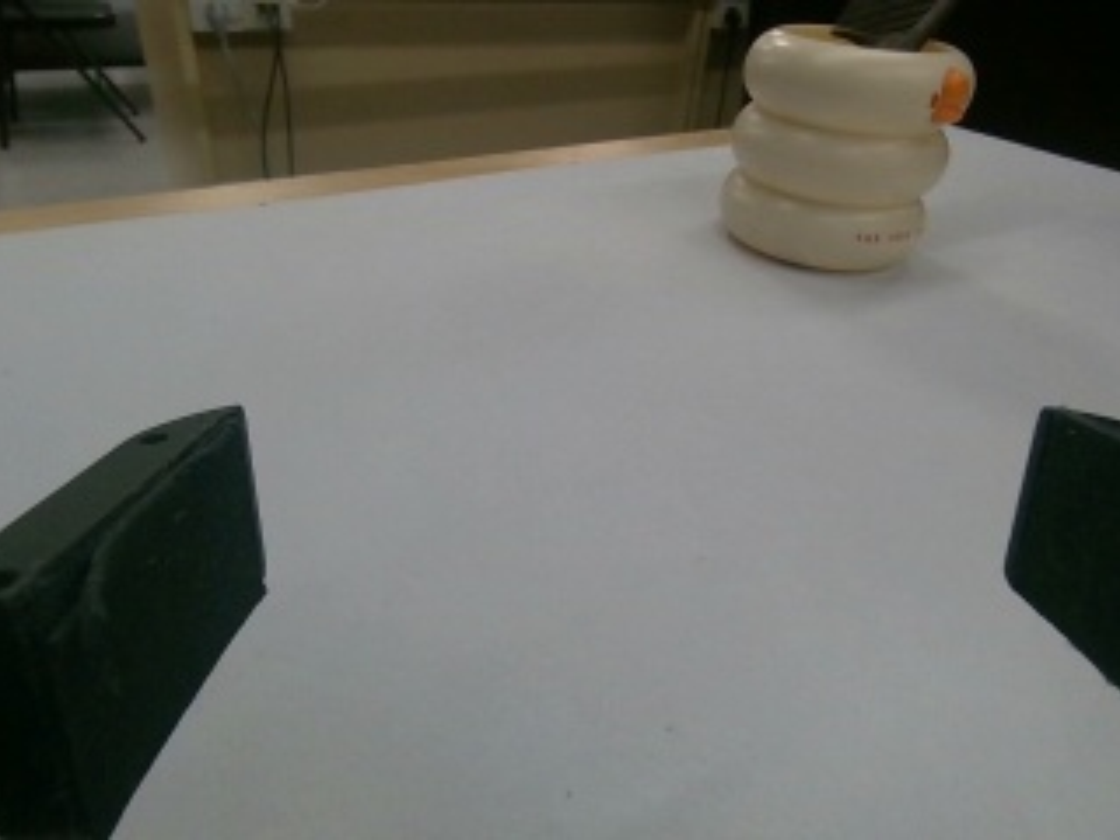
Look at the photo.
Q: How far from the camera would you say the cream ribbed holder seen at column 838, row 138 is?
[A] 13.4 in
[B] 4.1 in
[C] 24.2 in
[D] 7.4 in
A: [A] 13.4 in
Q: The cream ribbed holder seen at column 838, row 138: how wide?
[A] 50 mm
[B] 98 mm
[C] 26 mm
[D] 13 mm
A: [B] 98 mm
